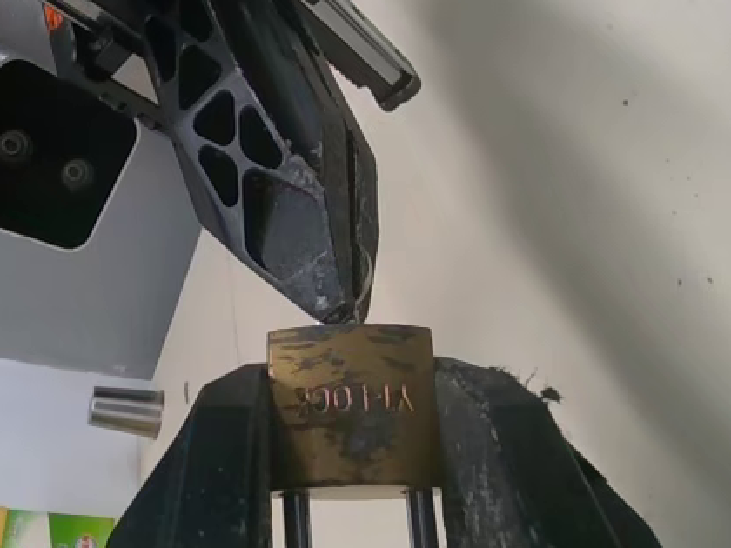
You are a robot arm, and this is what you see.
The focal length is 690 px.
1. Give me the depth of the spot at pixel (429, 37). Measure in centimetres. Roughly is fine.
28 centimetres.
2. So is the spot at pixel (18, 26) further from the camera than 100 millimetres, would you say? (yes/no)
Yes.
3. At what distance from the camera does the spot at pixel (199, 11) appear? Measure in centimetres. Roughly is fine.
11 centimetres.
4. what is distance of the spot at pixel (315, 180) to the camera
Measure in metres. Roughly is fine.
0.10 metres.
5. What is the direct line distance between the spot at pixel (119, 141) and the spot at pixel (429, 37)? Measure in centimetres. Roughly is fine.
16 centimetres.
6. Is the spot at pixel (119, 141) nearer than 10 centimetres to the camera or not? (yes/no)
No.
